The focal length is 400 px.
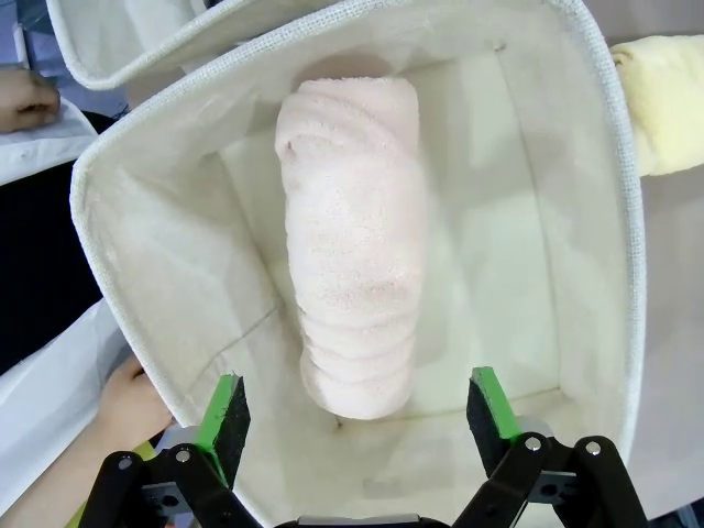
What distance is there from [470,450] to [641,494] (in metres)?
0.296

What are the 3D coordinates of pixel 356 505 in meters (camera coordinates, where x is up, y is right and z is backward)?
(-0.172, 0.005, -0.258)

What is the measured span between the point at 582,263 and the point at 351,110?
149 mm

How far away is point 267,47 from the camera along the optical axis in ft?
0.400

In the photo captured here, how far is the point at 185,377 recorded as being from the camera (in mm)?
203

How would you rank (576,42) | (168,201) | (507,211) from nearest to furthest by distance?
1. (576,42)
2. (168,201)
3. (507,211)

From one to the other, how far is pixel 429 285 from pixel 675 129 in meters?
0.188

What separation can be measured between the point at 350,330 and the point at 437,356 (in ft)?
0.344

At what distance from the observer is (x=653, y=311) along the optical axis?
25.0cm

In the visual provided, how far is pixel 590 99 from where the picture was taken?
111 mm

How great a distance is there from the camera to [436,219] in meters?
0.255

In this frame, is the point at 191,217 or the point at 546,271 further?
the point at 546,271

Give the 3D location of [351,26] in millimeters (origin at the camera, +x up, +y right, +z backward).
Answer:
(83, 0, -119)

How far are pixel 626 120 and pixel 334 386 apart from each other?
0.210 meters

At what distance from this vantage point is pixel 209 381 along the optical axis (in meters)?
0.220

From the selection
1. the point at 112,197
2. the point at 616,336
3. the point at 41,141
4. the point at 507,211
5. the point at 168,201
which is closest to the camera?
the point at 616,336

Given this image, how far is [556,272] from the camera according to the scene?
24.6cm

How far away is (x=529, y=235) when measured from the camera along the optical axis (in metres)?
0.246

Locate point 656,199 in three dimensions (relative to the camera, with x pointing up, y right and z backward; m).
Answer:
(0.050, 0.214, -0.219)

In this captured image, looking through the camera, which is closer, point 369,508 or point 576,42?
point 576,42

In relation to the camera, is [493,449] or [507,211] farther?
[507,211]

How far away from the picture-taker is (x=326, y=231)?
0.200 meters

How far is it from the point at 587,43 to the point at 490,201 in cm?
15.6
